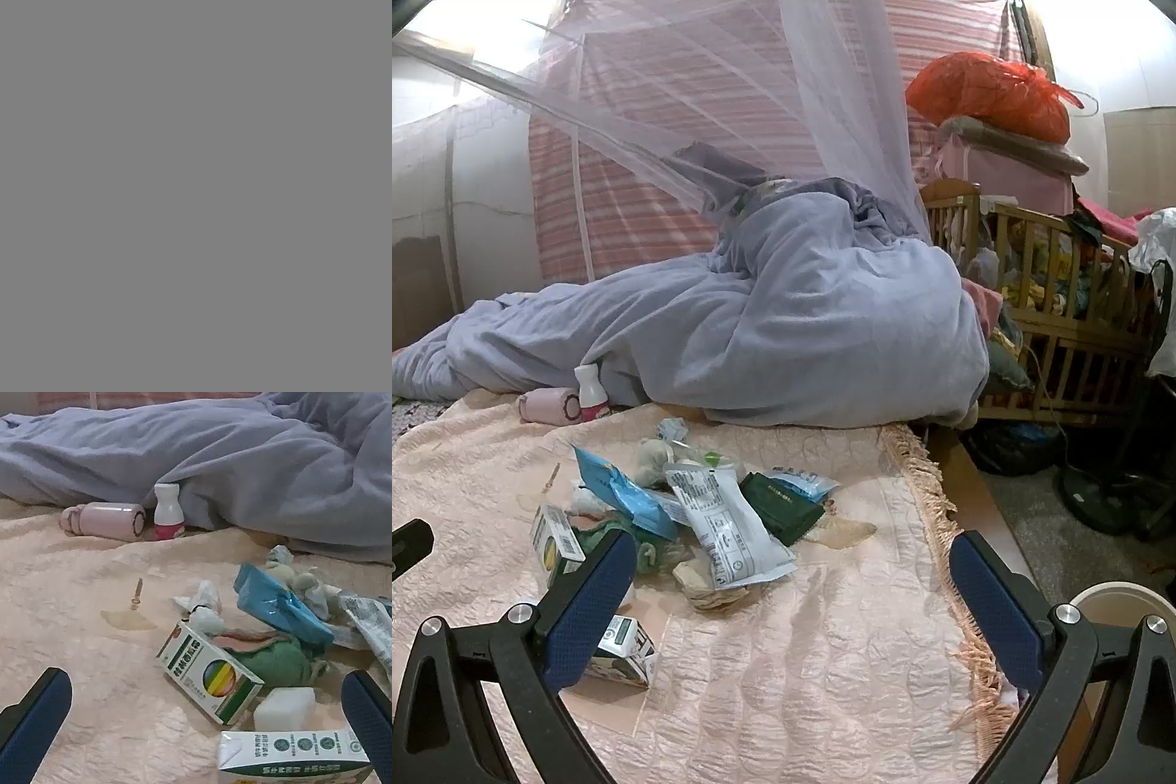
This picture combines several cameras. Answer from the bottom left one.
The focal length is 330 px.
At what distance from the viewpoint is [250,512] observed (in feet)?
1.54

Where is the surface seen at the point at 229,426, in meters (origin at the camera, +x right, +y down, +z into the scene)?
(0.051, -0.251, 0.458)

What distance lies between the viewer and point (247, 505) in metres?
0.47

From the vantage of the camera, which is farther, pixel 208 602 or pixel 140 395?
pixel 140 395

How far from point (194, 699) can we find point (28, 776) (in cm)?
23.0

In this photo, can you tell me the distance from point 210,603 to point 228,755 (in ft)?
0.70

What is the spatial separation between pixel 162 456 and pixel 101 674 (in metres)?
0.35

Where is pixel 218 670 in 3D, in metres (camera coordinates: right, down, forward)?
(0.020, 0.075, 0.286)

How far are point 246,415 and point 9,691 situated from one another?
51.1cm

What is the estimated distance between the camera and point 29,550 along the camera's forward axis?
51.2cm

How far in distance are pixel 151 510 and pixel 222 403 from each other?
0.25 meters

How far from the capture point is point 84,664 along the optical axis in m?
0.34

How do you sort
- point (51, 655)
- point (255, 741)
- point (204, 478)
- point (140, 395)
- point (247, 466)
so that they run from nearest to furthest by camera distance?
point (255, 741) < point (51, 655) < point (247, 466) < point (204, 478) < point (140, 395)

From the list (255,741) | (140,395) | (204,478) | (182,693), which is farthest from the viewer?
(140,395)

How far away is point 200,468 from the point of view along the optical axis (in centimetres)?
46.1

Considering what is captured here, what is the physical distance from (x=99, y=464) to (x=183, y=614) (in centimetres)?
32.4

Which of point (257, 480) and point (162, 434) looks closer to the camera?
point (257, 480)

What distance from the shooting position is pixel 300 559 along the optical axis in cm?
46.5

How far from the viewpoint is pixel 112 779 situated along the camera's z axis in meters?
0.23

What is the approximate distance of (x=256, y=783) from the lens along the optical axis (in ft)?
0.67

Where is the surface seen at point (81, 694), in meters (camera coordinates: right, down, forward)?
(-0.117, 0.108, 0.305)

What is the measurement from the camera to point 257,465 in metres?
0.43

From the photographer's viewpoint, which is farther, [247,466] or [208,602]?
[247,466]
